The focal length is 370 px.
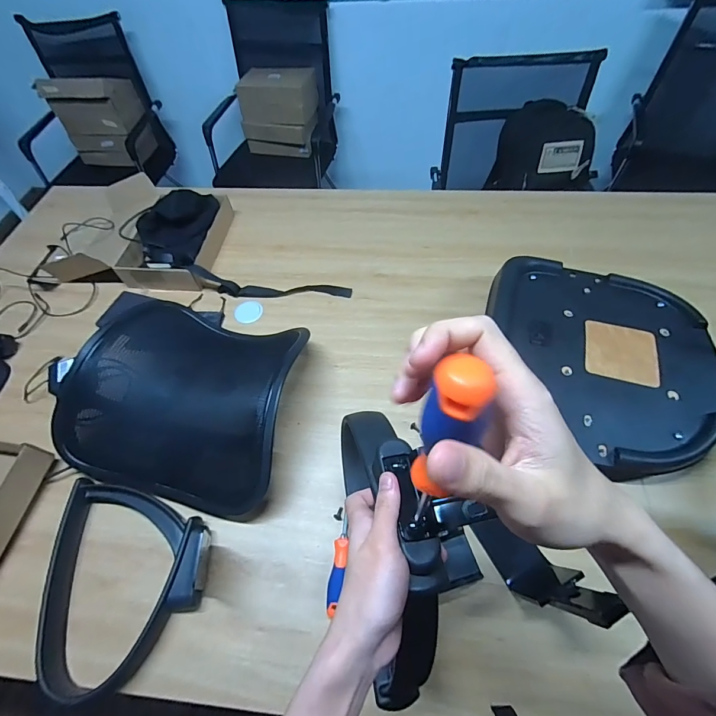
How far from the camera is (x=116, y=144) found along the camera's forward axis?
1.907m

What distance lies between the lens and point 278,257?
1031 mm

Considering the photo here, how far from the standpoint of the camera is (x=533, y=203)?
1.021 metres

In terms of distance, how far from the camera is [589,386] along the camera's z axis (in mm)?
664

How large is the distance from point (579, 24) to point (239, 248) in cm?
189.9

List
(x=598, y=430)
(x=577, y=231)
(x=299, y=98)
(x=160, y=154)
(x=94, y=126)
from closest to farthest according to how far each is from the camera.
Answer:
(x=598, y=430), (x=577, y=231), (x=299, y=98), (x=94, y=126), (x=160, y=154)

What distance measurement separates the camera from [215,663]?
0.540 metres

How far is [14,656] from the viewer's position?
594 millimetres

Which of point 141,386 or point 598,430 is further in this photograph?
point 141,386

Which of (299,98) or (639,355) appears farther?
(299,98)

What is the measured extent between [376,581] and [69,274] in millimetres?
1179

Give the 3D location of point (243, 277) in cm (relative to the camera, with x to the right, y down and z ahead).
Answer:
(-29.9, -20.9, 96.0)

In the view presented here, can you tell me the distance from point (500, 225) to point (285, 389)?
76.2 centimetres

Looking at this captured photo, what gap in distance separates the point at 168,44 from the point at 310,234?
5.344 ft

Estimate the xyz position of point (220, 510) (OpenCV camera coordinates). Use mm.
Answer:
(-246, 273, 657)

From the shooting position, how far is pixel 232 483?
0.678 metres

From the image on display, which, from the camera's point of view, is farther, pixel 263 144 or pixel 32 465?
pixel 263 144

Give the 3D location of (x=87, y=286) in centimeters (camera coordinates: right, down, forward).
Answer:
(-72.9, -19.4, 99.3)

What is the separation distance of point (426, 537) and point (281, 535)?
1.376ft

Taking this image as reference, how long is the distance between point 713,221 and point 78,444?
1.650m

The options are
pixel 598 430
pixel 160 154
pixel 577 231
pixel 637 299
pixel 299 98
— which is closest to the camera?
pixel 598 430

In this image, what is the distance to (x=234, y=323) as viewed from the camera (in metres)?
0.885

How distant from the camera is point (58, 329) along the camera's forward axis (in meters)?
0.908
